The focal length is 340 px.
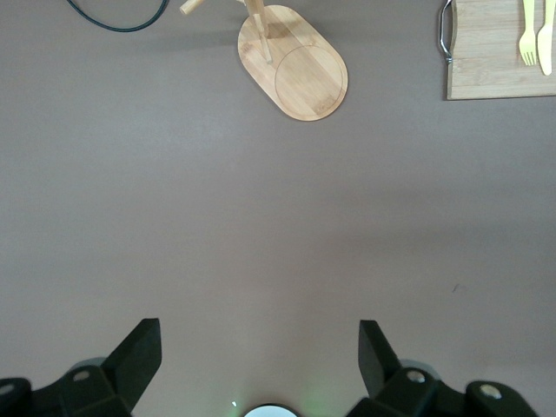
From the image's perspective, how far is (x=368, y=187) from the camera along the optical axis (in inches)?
24.93

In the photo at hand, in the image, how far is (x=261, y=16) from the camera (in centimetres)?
50.0

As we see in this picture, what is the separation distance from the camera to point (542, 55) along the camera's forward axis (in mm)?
567

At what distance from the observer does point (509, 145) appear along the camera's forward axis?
0.612 meters

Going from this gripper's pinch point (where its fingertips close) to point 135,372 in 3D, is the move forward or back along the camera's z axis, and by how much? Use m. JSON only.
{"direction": "back", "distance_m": 0.037}

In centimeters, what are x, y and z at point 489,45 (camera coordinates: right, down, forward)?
(35.6, -28.5, 57.0)

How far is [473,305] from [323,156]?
1.387 ft

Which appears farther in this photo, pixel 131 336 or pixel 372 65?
pixel 372 65

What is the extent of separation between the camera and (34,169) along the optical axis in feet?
2.119

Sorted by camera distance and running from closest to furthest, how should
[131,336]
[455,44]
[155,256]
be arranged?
1. [131,336]
2. [455,44]
3. [155,256]

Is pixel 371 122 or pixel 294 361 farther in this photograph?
pixel 294 361

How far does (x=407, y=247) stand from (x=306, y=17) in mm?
459

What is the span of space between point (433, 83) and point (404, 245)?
300 mm

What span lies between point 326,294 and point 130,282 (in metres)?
0.396

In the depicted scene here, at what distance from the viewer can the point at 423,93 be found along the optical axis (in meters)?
0.601

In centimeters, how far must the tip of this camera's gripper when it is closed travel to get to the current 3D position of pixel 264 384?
62.6

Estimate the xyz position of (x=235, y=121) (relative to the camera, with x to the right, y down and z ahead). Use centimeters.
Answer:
(-8.3, -16.8, 62.0)

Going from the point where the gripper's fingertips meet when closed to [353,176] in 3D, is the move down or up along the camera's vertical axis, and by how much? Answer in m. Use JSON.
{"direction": "up", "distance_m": 0.129}

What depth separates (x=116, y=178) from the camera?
0.644 meters

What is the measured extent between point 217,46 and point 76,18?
0.848 feet

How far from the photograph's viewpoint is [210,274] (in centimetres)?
67.2

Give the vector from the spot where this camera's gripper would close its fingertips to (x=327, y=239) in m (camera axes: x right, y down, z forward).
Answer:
(0.100, -0.010, 0.488)

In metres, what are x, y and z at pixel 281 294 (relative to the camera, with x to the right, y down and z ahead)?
(0.002, 0.165, 0.675)

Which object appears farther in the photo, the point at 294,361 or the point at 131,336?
the point at 294,361

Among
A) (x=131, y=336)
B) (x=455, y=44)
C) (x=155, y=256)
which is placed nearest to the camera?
(x=131, y=336)

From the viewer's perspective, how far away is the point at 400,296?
0.668 m

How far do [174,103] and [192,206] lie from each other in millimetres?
193
